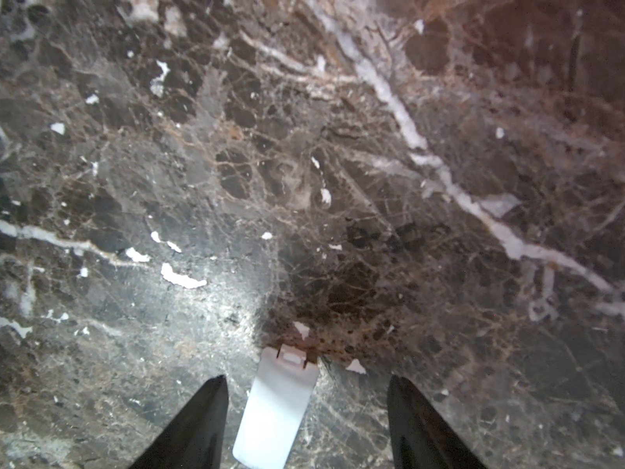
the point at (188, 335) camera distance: 11.8 cm
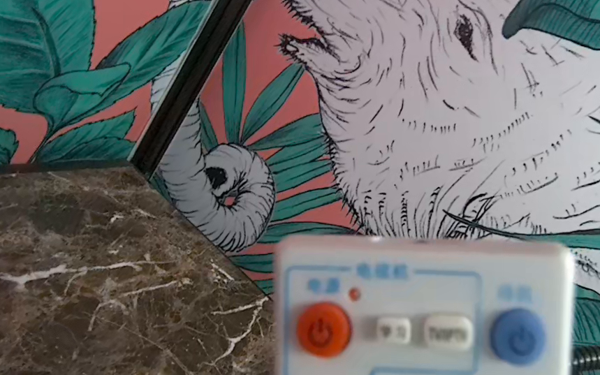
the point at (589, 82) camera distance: 58.4 cm
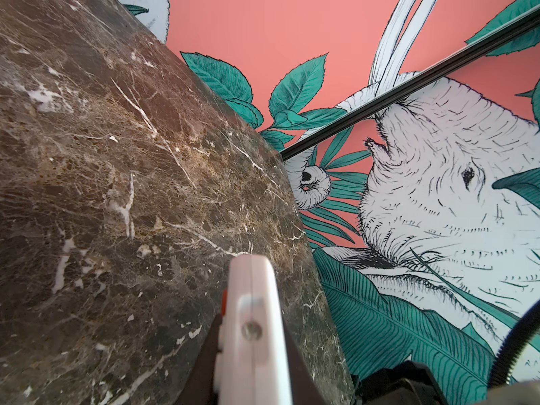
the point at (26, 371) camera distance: 12.7 cm
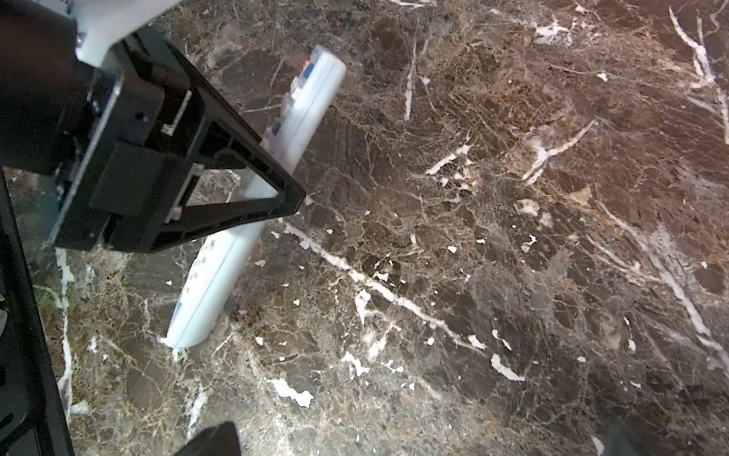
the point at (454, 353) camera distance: 23.6 cm
